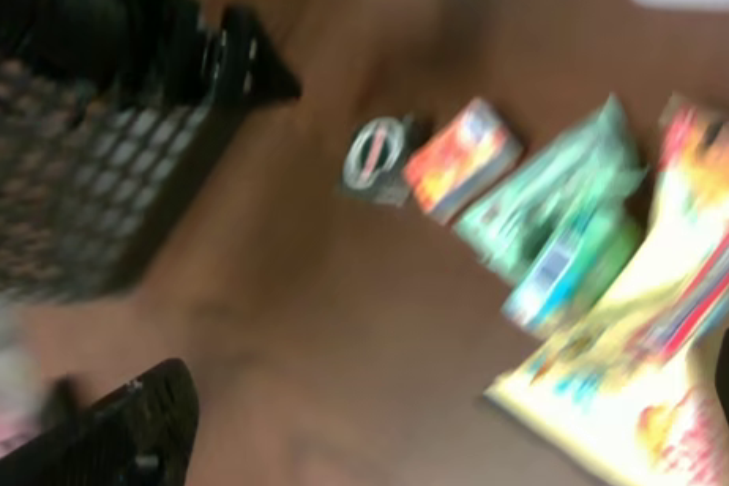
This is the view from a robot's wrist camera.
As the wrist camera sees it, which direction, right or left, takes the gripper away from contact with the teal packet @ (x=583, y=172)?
Left

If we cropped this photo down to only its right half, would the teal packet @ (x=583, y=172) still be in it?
Yes

